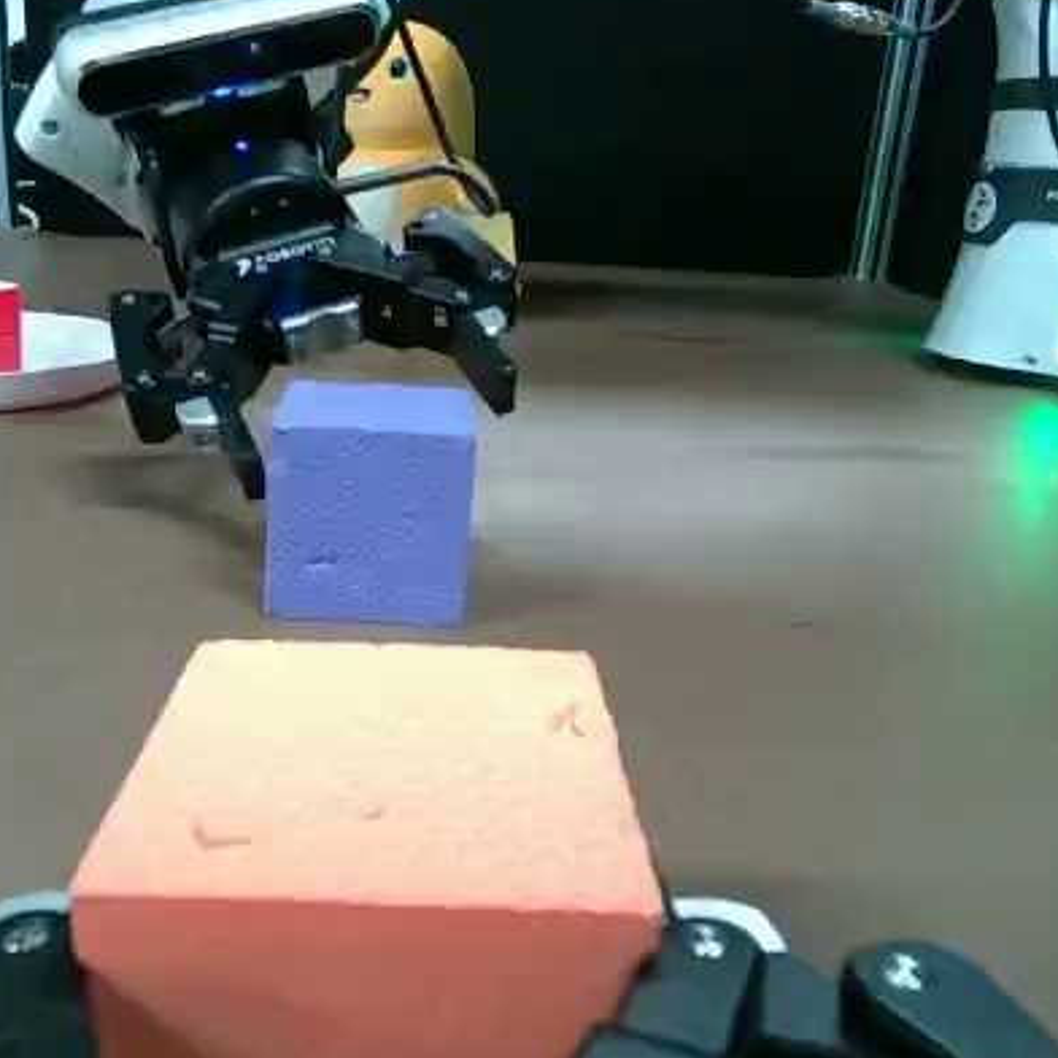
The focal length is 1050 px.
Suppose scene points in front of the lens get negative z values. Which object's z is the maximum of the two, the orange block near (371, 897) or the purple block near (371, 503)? the orange block
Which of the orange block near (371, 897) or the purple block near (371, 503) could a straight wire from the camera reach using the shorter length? the orange block
